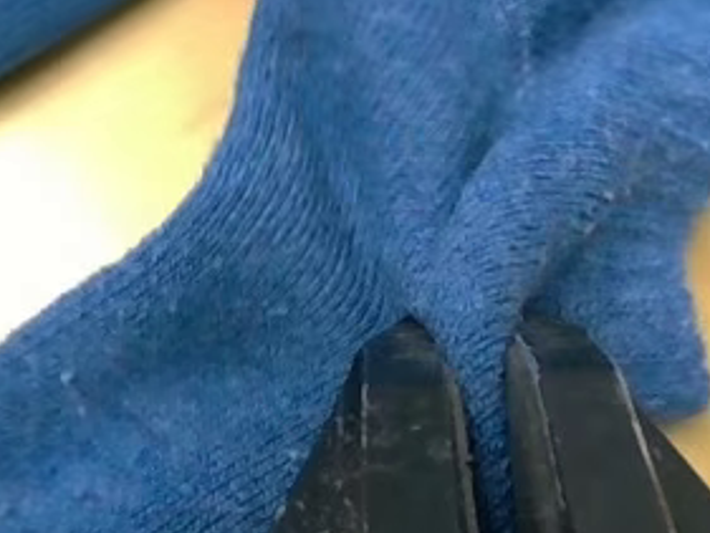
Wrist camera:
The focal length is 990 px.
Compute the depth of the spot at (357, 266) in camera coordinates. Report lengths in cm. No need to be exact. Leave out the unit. 10
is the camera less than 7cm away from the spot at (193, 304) No
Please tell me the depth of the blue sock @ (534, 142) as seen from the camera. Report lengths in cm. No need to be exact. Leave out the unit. 10
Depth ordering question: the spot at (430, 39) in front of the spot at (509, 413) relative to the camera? No
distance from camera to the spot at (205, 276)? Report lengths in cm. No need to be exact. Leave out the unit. 10
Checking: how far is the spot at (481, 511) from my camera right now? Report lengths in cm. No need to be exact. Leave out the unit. 8
